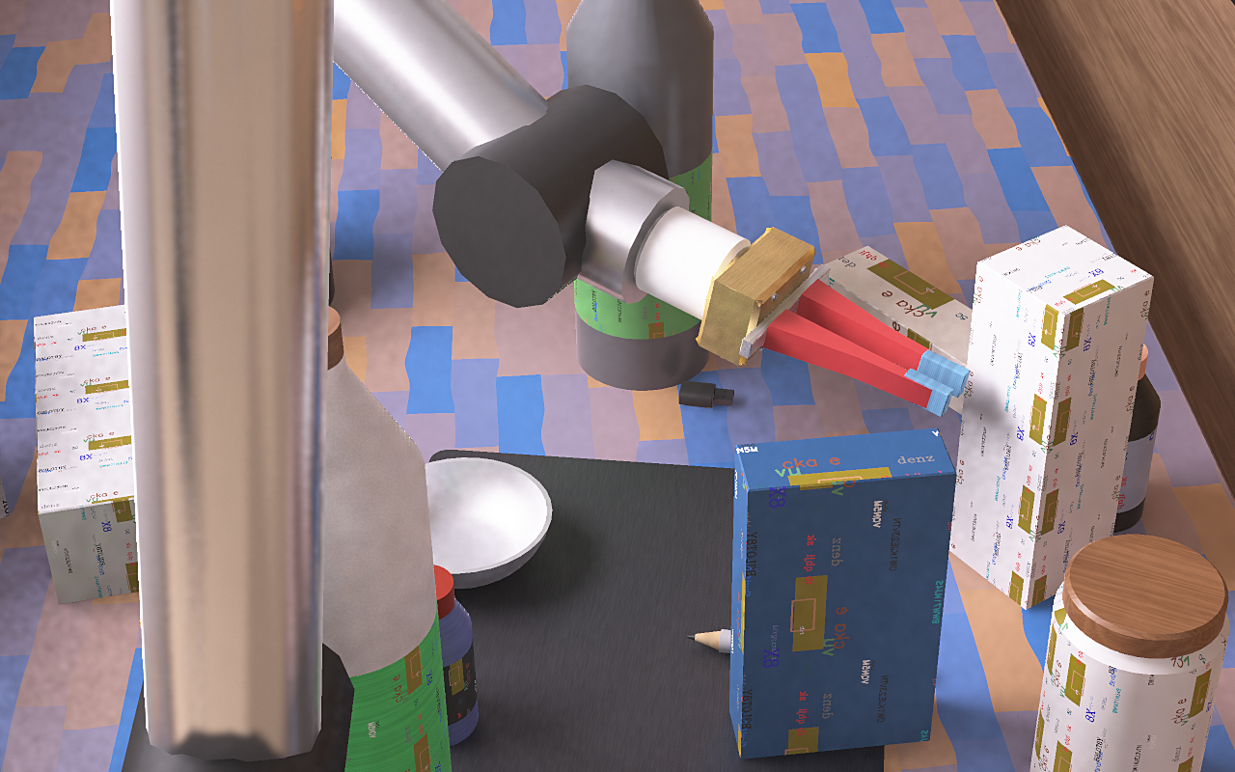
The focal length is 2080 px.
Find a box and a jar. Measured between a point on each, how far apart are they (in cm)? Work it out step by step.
Box: pixel (837, 590), depth ≈ 100.8 cm
Jar: pixel (1132, 659), depth ≈ 94.8 cm
Gap in the image plane ≈ 13.0 cm
Depth gap = 100.8 − 94.8 = 6.0 cm
Distance = √(gap in the image plane² + depth gap²) = √(13.0² + 6.0²) = 14.3 cm
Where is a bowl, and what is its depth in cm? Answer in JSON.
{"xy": [484, 518], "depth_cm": 122.2}
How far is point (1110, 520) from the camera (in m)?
1.165
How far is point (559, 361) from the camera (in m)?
1.365
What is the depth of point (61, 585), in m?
1.168
